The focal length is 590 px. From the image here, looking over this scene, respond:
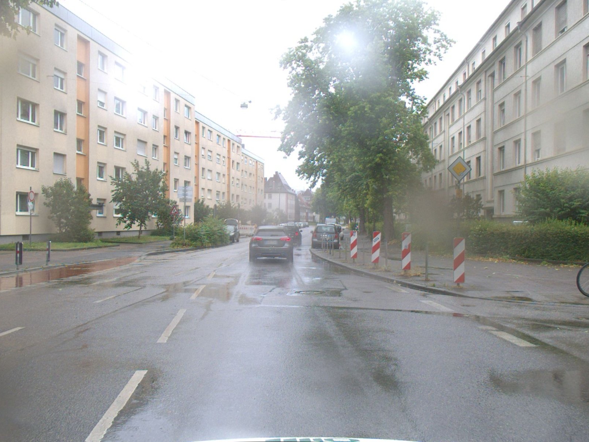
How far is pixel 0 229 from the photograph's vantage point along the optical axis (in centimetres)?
3430

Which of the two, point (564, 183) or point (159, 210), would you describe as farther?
point (159, 210)

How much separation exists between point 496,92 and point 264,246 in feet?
94.3

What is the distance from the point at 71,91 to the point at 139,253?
54.3 ft

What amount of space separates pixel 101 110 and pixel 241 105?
15.1 metres

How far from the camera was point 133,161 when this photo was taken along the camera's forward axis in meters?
53.5

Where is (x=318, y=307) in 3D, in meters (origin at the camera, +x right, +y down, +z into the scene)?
(0.91, 3.14, 22.86)

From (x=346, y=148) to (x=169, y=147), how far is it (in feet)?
91.6

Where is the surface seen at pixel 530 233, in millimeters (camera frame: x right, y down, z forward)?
(8439, 430, 21463)

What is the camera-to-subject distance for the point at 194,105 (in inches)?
2814

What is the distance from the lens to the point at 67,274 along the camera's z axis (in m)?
38.5

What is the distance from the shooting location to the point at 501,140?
43.1 metres

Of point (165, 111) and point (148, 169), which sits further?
point (165, 111)

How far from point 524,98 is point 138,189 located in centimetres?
2852

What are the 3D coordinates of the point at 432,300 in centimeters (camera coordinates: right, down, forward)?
(384, 212, 1666)

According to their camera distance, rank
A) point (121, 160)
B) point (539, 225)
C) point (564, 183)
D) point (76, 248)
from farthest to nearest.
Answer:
point (121, 160) → point (76, 248) → point (564, 183) → point (539, 225)

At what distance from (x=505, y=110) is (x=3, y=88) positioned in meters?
32.8

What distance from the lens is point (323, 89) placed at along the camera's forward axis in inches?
1613

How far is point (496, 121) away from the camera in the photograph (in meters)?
44.5

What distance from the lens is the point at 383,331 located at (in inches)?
658

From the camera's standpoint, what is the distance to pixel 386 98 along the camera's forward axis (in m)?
38.2

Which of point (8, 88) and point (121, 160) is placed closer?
point (8, 88)

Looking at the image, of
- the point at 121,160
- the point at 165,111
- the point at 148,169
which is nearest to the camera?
the point at 148,169
